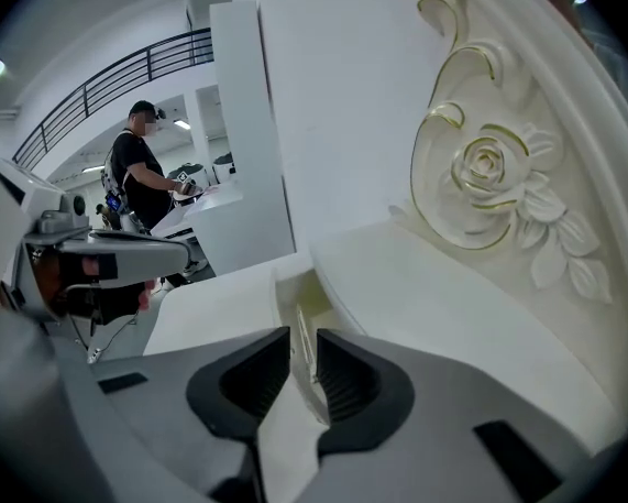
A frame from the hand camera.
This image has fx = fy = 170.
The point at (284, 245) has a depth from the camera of 1.12 meters.
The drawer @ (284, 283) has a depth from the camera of 0.18 meters.
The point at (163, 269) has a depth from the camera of 0.11 meters.
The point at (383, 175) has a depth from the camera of 0.25 meters.
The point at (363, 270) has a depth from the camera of 0.15 meters.
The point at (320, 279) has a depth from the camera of 0.16 meters.
